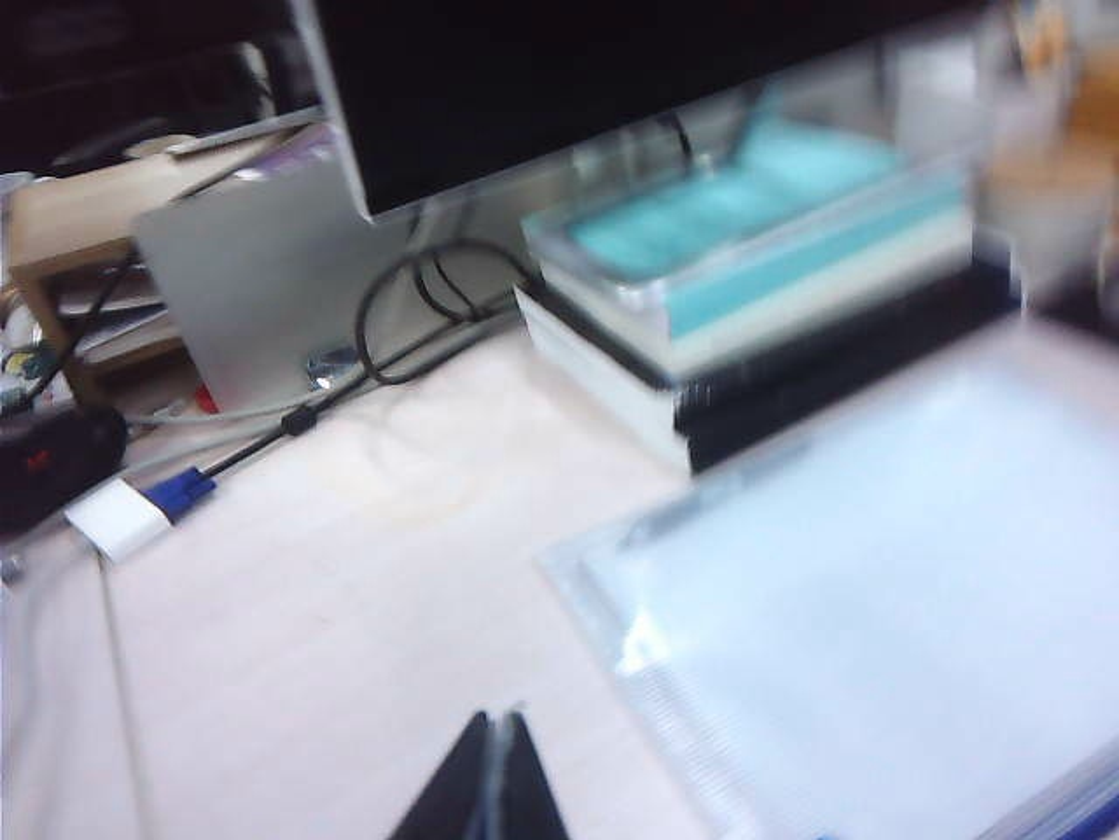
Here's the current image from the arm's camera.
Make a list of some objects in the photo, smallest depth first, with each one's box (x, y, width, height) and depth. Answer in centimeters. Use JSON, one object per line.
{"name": "clear plastic folder", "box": [546, 360, 573, 480], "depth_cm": 37.5}
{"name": "black monitor", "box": [308, 0, 659, 215], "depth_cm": 38.7}
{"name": "teal box", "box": [525, 116, 445, 227], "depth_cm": 49.1}
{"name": "black plastic device", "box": [0, 408, 128, 126], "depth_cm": 51.1}
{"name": "silver metal panel", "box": [135, 159, 431, 251], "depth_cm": 55.0}
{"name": "black cable", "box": [0, 245, 138, 171], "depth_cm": 55.6}

